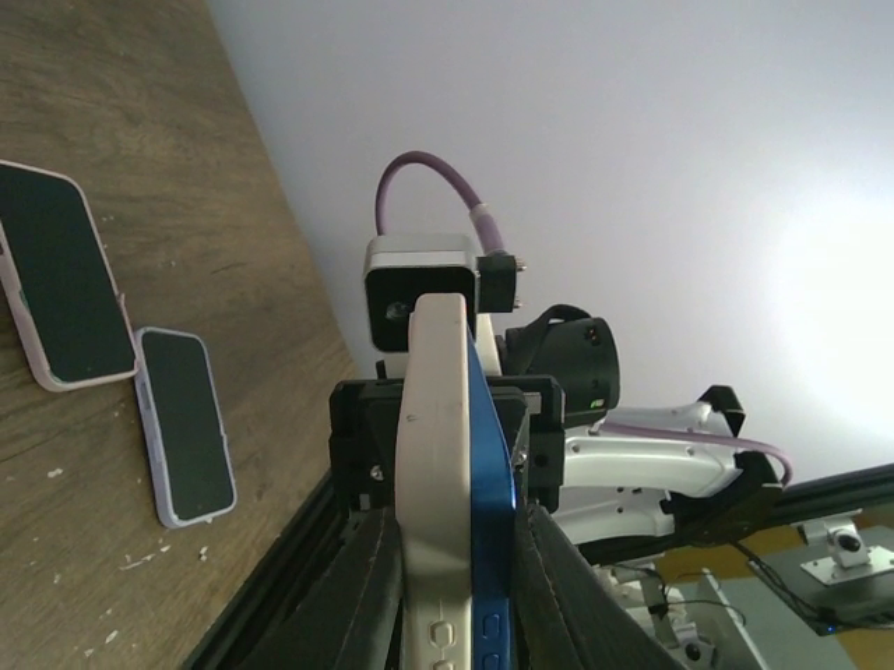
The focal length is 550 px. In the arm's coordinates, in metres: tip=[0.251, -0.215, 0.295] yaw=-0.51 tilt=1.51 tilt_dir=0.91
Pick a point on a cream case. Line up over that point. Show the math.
Cream case: at (436, 447)
Going straight down, the gripper lands at: (456, 539)
Offset right in the image ~ -0.015 m
Offset up in the image ~ 0.006 m
Image right, in the arm's axes = (cos(yaw), sin(yaw)) = (cos(-0.51), sin(-0.51)) = (0.873, -0.488)
Image up, in the arm's axes = (-sin(yaw), cos(yaw)) = (0.488, 0.873)
Move = offset right * image right + offset up * image up = -0.015 * (0.873, -0.488) + 0.006 * (0.488, 0.873) = (-0.010, 0.013) m
Goal = tip + move = (0.251, -0.215) + (-0.010, 0.013) = (0.241, -0.202) m
Length of the move = sqrt((-0.010)**2 + 0.013**2) = 0.016 m
Lined up before moving (within 0.02 m)? 0.016 < 0.02, so yes
